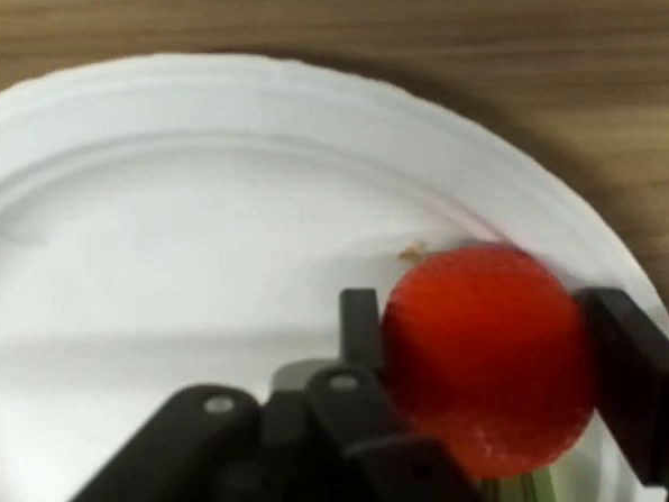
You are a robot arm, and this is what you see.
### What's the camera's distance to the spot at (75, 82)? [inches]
6.2 in

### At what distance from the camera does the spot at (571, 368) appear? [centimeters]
16.0 cm

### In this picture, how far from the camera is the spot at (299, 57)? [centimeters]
17.3 cm

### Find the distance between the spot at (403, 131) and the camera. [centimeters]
15.6 cm

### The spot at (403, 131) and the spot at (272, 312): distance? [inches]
2.6 in

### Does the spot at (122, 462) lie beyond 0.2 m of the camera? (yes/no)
no

